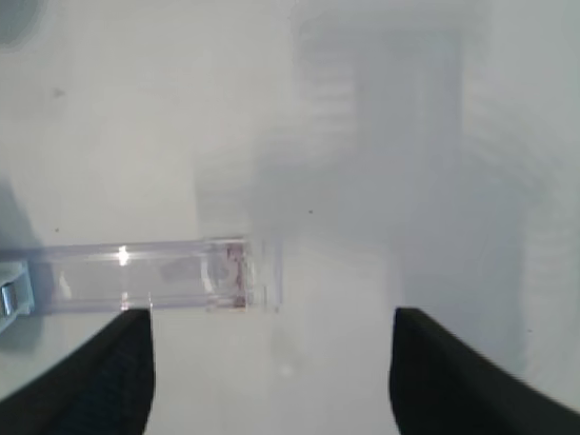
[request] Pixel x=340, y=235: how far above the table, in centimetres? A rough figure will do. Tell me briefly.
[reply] Its height is 0 cm.
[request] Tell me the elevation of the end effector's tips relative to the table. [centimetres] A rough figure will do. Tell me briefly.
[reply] The drop is 13 cm.
